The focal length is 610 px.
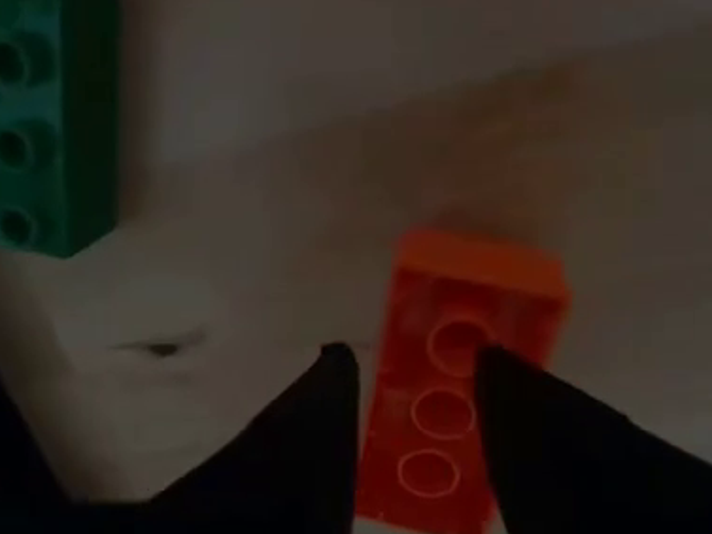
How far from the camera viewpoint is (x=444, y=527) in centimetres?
12.0

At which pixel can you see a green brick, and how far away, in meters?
[4,87], 0.116 meters

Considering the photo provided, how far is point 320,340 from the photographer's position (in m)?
0.150

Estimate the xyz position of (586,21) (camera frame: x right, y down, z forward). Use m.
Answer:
(0.042, -0.045, 0.110)

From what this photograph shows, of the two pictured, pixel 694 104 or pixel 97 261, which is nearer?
pixel 694 104

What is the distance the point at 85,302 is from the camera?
159mm

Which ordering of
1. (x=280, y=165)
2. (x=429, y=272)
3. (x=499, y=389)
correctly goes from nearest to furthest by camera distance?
(x=499, y=389)
(x=429, y=272)
(x=280, y=165)

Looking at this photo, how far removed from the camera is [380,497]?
4.80 inches

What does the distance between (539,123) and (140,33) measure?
0.084 meters

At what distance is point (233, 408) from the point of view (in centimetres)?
16.4

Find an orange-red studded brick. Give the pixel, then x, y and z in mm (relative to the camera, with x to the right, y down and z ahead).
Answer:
(454,380), at (18, 21, 112)

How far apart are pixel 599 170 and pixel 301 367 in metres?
0.084

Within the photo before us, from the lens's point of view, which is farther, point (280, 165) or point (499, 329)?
point (280, 165)

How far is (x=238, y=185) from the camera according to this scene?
0.450ft

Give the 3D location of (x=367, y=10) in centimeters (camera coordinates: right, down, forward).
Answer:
(0.2, -4.9, 11.7)

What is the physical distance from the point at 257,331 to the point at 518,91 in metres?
0.083

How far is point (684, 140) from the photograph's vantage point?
116 mm

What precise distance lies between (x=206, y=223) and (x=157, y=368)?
4.6 cm

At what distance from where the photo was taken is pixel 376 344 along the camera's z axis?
14.7cm
